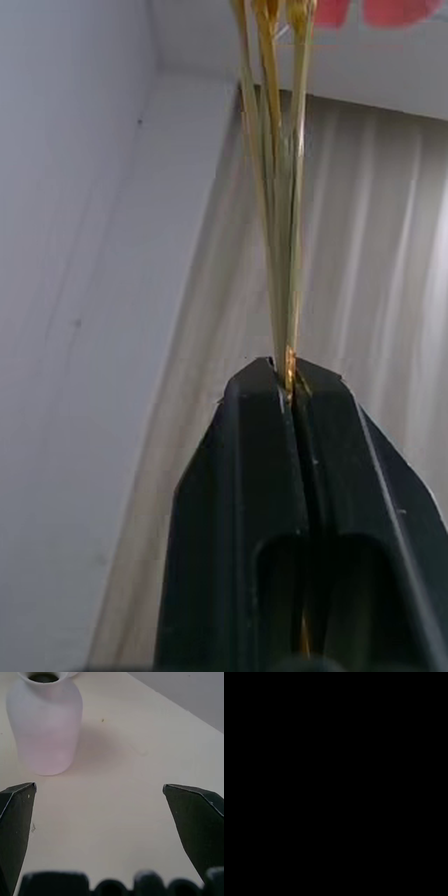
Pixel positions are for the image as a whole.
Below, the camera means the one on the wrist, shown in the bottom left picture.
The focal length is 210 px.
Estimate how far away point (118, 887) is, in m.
0.051
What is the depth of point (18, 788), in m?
0.091
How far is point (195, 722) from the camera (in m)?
0.391
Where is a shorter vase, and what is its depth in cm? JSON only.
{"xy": [45, 721], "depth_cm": 19.2}
